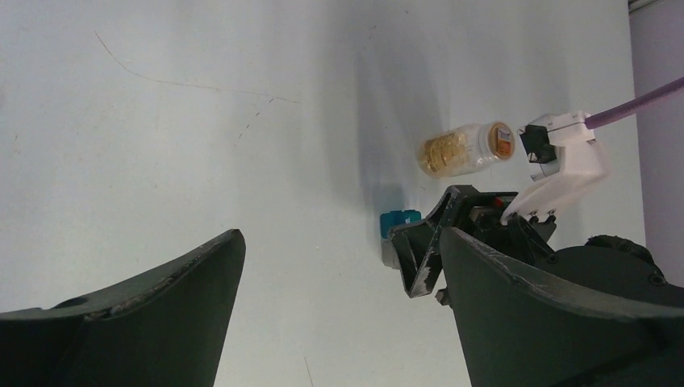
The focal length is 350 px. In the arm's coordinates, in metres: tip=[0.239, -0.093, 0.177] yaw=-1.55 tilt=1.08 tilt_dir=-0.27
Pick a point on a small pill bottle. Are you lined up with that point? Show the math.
Small pill bottle: pixel (476, 145)
Spot straight below the gripper: (248, 240)
Error right in the image ≈ 0.194 m
Error up in the image ≈ 0.090 m
Image right, in the arm's axes = (cos(yaw), sin(yaw)) = (cos(-1.55), sin(-1.55)) = (0.021, -1.000)
Image up, in the arm's axes = (-sin(yaw), cos(yaw)) = (1.000, 0.021)
Move = error right · image right + error up · image up = 0.194 · (0.021, -1.000) + 0.090 · (1.000, 0.021) = (0.094, -0.192) m
New position = tip + move = (0.239, -0.093) + (0.094, -0.192) = (0.333, -0.285) m
Distance to move = √(0.094² + (-0.192)²) = 0.214 m
Lined up (within 0.02 m)? 0.214 ≥ 0.02, so no
